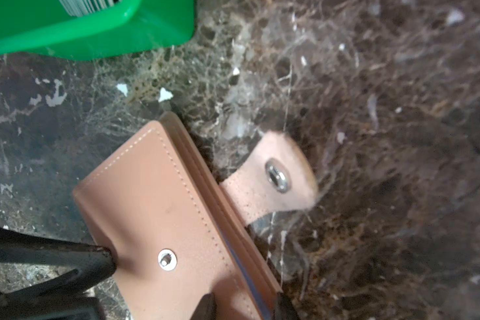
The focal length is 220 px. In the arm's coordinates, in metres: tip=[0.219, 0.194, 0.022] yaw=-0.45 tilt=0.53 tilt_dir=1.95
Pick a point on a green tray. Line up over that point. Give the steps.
Green tray: at (16, 17)
Where the gripper would land: (240, 306)
Error right in the picture ≈ -0.102 m
Error up in the picture ≈ 0.119 m
Picture right, in the arm's axes = (cos(yaw), sin(yaw)) = (cos(-0.45), sin(-0.45)) = (0.900, -0.435)
Picture up, in the arm's axes = (-sin(yaw), cos(yaw)) = (0.435, 0.900)
Move = error right × picture right + error up × picture up = -0.102 × (0.900, -0.435) + 0.119 × (0.435, 0.900) = (-0.040, 0.151) m
Target = tip + move = (0.219, 0.194) + (-0.040, 0.151) = (0.179, 0.345) m
Distance to move = √((-0.040)² + 0.151²) = 0.156 m
Lined up before the move (within 0.02 m)? 0.156 ≥ 0.02, so no
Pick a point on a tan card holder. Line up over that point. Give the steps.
Tan card holder: at (156, 209)
Where the gripper would land: (240, 306)
Error right in the picture ≈ -0.037 m
Error up in the picture ≈ 0.038 m
Picture right, in the arm's axes = (cos(yaw), sin(yaw)) = (cos(-0.45), sin(-0.45)) = (0.900, -0.435)
Picture up, in the arm's axes = (-sin(yaw), cos(yaw)) = (0.435, 0.900)
Move = error right × picture right + error up × picture up = -0.037 × (0.900, -0.435) + 0.038 × (0.435, 0.900) = (-0.017, 0.050) m
Target = tip + move = (0.219, 0.194) + (-0.017, 0.050) = (0.202, 0.244) m
Distance to move = √((-0.017)² + 0.050²) = 0.053 m
Lined up before the move (within 0.02 m)? 0.053 ≥ 0.02, so no
